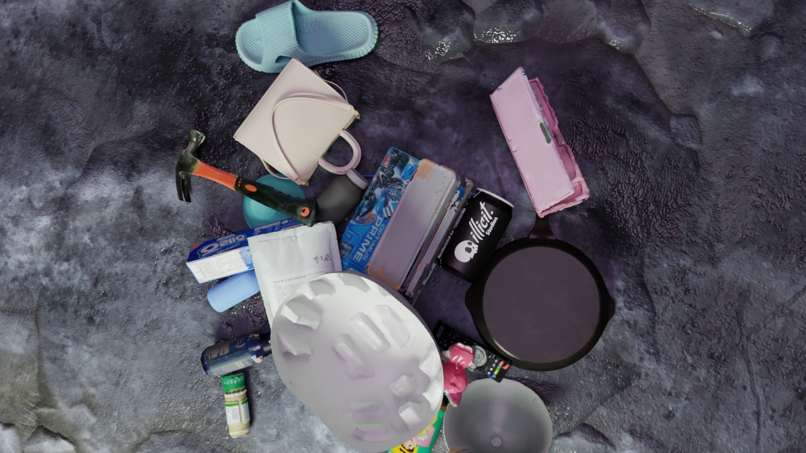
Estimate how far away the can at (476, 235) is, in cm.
96.7
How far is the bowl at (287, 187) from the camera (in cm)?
104.6
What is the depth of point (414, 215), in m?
0.959
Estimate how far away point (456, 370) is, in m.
0.940
